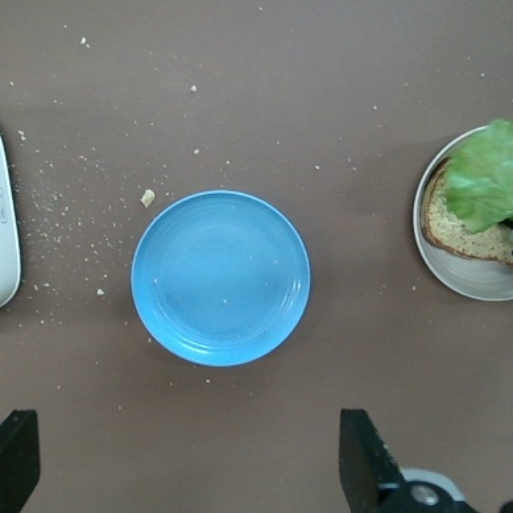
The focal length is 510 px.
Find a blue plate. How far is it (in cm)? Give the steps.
Location: (219, 278)
Edges: (131, 278), (310, 278)
Apparent size = 310 − 131 = 179 px
True size ≈ 20.0 cm
Depth = focal length × true size ÷ apparent size = 510 × 20.0 ÷ 179 = 57.0 cm
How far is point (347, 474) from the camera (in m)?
0.138
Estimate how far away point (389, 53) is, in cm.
56.5
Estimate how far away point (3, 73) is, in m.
0.560
